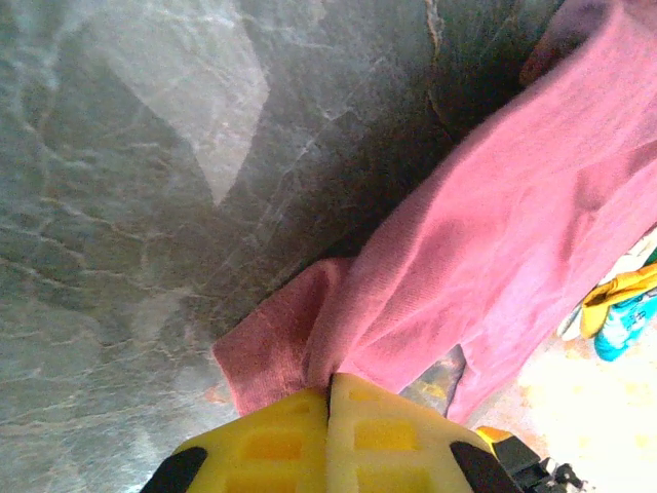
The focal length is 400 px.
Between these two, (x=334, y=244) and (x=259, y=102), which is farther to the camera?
(x=334, y=244)

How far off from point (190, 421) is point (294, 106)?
0.09m

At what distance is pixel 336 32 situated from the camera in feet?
0.23

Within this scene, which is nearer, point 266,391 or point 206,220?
point 206,220

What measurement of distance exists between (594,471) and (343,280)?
886mm

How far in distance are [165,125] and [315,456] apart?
0.06 m

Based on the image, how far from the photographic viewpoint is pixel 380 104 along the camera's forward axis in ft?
0.29

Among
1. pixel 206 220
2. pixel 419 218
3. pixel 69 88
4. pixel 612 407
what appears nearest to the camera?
pixel 69 88

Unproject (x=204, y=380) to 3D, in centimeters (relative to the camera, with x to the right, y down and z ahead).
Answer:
(-3.2, 3.6, 10.8)

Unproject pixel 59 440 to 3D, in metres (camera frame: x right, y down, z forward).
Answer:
(-0.058, 0.042, 0.087)

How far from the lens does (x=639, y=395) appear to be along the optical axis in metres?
0.77

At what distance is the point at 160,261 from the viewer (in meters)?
0.08

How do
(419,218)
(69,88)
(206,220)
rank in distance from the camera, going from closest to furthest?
(69,88)
(206,220)
(419,218)

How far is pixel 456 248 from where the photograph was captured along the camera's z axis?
0.430 feet

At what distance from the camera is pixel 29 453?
8.4cm

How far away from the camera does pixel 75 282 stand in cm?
6.7

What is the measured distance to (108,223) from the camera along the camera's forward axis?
0.212ft

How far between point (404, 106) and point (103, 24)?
6.4cm

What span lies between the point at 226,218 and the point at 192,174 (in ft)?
0.04

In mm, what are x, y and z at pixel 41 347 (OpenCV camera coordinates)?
(-50, 18, 71)

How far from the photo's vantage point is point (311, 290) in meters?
0.10

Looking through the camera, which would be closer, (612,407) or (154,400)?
(154,400)

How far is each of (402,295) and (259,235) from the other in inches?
2.19
